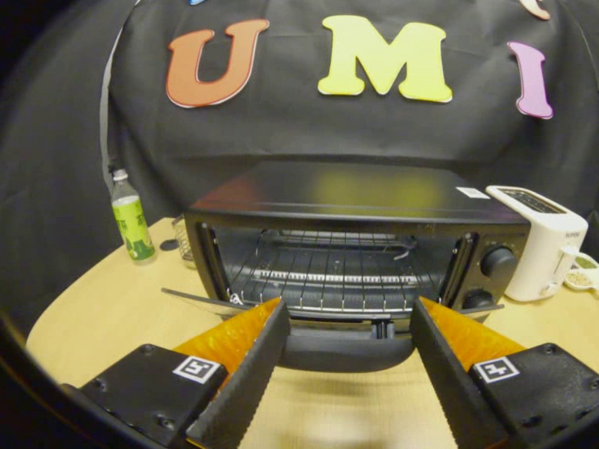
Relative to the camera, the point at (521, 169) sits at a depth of 0.522m.
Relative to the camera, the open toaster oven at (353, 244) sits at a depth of 0.429m.
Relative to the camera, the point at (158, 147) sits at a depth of 0.624m.
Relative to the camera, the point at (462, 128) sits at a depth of 0.508m.
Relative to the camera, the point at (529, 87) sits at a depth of 0.403m.
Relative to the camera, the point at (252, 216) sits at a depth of 0.211m.
